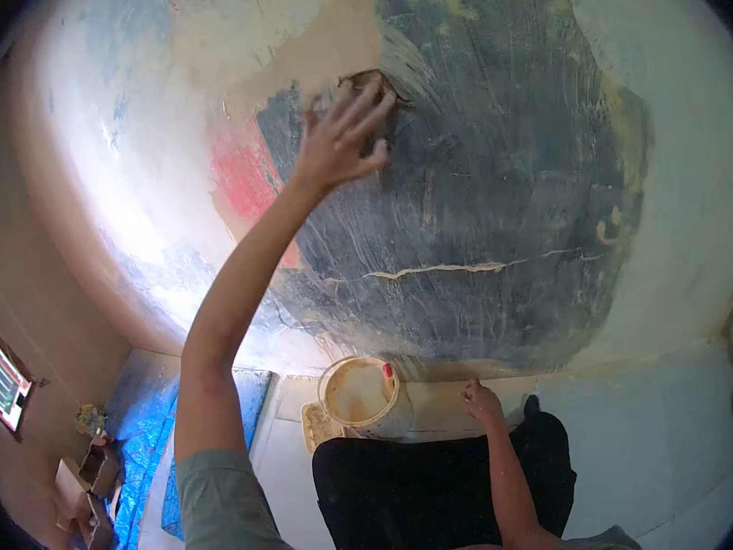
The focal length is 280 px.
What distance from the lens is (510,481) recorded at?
331 mm

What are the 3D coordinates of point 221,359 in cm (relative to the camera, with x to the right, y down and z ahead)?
(-13.9, 8.0, 23.6)

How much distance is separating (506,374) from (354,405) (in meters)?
0.430

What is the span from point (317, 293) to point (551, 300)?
48.8cm

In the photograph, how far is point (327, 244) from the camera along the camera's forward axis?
50.4cm

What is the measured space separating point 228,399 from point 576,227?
1.718ft

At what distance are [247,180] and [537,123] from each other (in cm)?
46.0

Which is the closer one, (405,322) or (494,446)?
(494,446)

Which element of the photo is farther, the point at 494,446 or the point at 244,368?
the point at 244,368

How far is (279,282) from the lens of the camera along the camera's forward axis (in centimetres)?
60.0

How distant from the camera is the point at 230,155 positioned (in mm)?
412

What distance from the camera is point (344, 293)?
0.580 m

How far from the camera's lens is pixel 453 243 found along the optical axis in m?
0.441

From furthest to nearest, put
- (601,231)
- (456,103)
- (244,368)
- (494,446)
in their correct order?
(244,368) > (494,446) > (601,231) > (456,103)

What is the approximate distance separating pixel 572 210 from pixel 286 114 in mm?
453

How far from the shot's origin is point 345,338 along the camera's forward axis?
0.692m

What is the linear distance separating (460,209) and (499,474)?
45.0cm

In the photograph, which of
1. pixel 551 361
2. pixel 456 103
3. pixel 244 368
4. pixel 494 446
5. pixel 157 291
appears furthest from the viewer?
pixel 244 368

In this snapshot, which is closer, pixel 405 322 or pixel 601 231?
pixel 601 231

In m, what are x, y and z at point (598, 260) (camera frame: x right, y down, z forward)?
(0.418, -0.029, 0.382)

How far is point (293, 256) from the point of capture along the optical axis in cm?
53.8

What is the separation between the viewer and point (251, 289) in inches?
11.64

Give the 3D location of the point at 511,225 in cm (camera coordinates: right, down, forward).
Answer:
(22.5, -7.8, 39.4)
